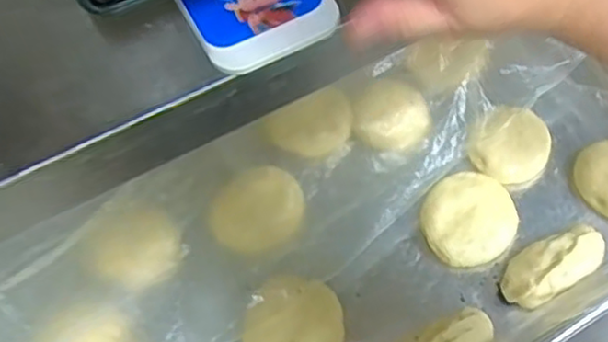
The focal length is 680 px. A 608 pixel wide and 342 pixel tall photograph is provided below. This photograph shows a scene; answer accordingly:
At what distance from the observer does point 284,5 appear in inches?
13.75

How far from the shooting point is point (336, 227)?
0.61 meters

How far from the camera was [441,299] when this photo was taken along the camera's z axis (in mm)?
571

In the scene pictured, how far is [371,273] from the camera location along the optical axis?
1.936 ft

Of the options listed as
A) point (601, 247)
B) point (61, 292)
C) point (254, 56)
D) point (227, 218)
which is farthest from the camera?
point (227, 218)

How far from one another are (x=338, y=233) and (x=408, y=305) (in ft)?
0.29

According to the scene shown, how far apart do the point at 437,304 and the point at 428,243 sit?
5.4 centimetres

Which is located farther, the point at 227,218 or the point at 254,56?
the point at 227,218

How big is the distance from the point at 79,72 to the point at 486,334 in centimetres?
35.0

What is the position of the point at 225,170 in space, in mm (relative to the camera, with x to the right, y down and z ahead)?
(-69, 0, 634)

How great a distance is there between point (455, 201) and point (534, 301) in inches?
4.35

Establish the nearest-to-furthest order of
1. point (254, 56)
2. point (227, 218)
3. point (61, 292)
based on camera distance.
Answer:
point (254, 56)
point (61, 292)
point (227, 218)

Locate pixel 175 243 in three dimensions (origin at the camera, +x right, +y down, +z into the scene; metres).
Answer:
(-0.106, 0.061, 0.591)

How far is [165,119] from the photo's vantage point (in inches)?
13.74

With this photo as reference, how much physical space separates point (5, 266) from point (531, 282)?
0.45 m

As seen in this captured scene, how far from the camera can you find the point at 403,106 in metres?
0.64

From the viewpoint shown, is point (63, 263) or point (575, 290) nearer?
point (63, 263)

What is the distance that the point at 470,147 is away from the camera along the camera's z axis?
623mm

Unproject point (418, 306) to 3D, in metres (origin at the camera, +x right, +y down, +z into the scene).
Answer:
(0.098, 0.116, 0.571)

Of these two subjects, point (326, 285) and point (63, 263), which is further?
point (326, 285)

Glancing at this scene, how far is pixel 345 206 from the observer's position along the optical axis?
0.61 metres

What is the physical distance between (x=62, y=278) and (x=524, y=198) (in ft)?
1.27

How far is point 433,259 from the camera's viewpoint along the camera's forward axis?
0.59 meters
